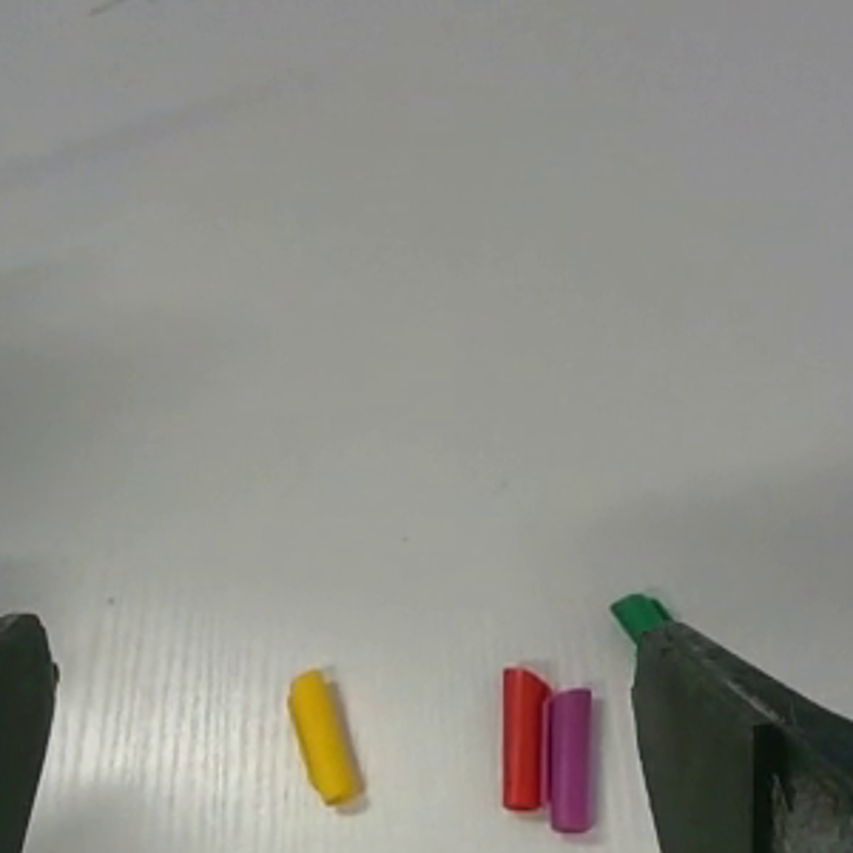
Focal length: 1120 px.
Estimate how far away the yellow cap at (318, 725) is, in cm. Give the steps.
True size ~ 4.2 cm
Opposite edges: (303, 676), (342, 804)
Apparent size = sqrt((342 - 303)**2 + (804 - 676)**2) = 134 px
Depth = focal length * true size / apparent size = 1120 * 4.2 / 134 = 35.1 cm
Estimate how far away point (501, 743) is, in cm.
34.1
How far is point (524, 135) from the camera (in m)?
0.45
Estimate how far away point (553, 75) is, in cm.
45.5
